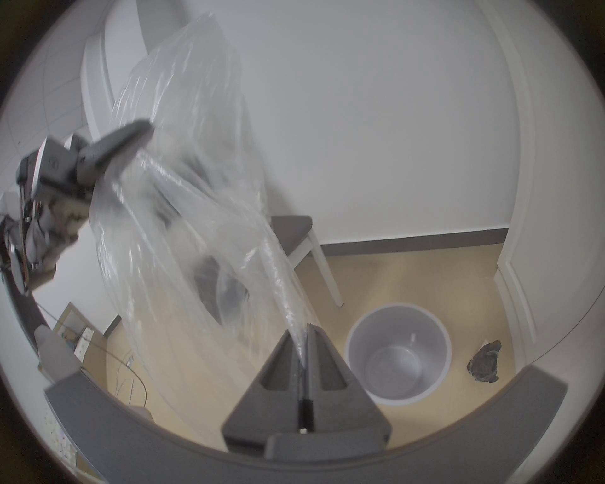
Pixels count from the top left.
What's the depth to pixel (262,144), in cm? The distance from the camera to pixel (262,144) is 69.1 centimeters.
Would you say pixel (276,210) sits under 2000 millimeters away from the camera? yep
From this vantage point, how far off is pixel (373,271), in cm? Seen from the camera, pixel (373,271) lies at a depth of 76.1 centimeters.
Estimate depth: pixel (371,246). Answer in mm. Pixel (371,246) appears at a camera distance of 819 millimeters.
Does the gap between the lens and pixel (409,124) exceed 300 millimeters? yep
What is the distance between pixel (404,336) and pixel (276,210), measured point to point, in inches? Measured point to point, pixel (404,336) and pixel (276,210) are 32.5 inches apart.
